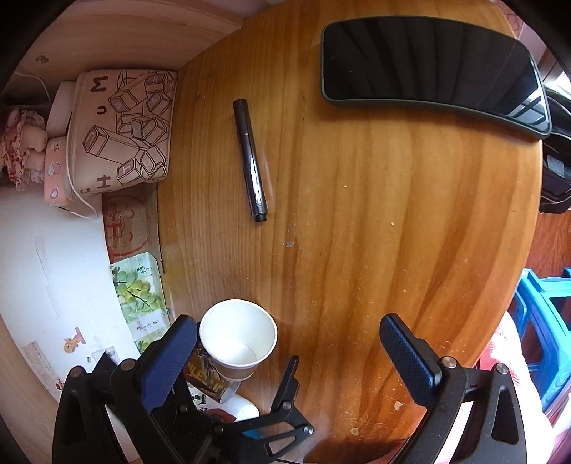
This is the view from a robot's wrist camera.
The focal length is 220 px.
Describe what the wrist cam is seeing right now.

A fisheye view looks down on a wooden table holding a phone-like black slab, a dark pen and a white cup, with black and blue gripper fingers at the bottom edge.

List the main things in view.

A black marker or pen, a dark phone-like device, a white cup, a box with line drawings, a blue plastic item and the gripper fingers.

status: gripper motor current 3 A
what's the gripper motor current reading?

3 A

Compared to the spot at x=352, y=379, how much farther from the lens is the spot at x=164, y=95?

5.2 cm

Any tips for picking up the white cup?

Grip it gently around the sides and keep it upright in case there's something in it.

